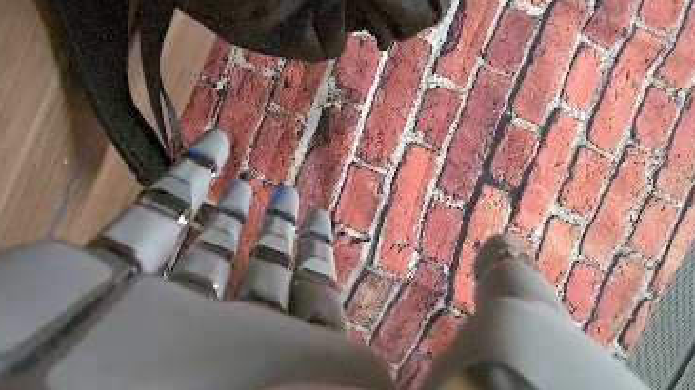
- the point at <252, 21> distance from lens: 20.1 centimeters.
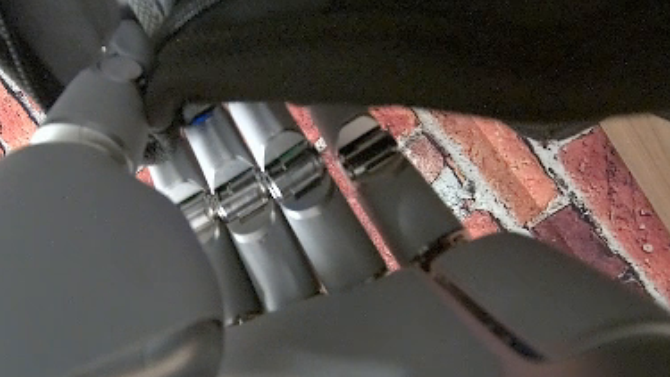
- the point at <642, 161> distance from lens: 46.4 centimeters.
